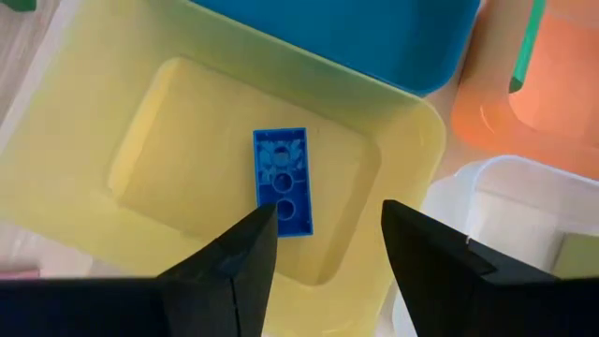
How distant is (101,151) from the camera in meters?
0.201

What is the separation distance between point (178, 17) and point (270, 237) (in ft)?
0.440

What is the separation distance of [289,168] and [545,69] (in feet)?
0.645

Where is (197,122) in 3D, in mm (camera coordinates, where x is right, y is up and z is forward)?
(-68, 32, 205)

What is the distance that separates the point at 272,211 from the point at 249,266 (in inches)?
1.14

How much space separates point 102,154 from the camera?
0.201 m

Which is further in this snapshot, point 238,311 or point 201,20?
point 201,20

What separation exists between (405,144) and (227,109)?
116 millimetres

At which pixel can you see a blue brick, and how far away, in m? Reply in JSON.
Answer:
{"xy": [284, 181], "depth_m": 0.184}

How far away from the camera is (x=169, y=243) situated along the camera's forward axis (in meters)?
0.198

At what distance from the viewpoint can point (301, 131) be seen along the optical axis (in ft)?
0.608

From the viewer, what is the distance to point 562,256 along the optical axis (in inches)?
7.94

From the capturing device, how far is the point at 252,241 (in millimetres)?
74

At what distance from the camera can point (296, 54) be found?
0.146 metres

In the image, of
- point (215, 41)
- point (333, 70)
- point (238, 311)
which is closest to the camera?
point (238, 311)

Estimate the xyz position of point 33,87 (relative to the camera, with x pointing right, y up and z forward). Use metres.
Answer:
(-0.180, 0.056, 0.205)

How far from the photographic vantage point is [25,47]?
208mm

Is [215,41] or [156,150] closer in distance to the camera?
[215,41]
